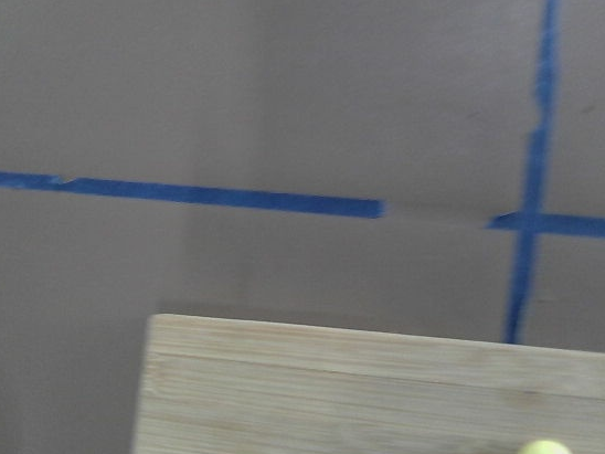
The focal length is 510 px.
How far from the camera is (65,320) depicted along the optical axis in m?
0.30

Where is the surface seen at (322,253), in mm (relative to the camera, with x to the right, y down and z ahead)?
(11, 14, 275)

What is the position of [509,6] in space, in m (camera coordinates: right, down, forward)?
(0.108, -0.116, 0.268)

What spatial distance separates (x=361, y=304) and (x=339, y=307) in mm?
12

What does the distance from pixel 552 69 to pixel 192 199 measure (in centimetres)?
20.5

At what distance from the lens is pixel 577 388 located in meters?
0.23

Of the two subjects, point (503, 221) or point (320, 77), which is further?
point (320, 77)

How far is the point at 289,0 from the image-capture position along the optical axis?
0.967 feet

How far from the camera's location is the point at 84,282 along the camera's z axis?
0.30 m

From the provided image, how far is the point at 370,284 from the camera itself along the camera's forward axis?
0.27m

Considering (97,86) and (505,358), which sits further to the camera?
(97,86)

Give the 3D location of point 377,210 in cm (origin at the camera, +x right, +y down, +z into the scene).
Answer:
(4.0, -0.9, 27.2)

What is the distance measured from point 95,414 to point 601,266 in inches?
11.13

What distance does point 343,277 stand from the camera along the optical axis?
0.27m

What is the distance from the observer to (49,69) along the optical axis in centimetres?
32.4

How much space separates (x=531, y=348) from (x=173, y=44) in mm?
258

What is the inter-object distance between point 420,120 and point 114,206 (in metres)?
0.18

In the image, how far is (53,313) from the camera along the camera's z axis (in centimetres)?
30.6

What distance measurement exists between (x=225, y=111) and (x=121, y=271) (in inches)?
4.38

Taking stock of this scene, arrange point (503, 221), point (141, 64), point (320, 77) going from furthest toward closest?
point (141, 64) → point (320, 77) → point (503, 221)

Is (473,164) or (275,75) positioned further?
(275,75)

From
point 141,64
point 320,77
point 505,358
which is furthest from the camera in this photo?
point 141,64

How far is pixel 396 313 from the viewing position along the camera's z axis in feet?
0.86
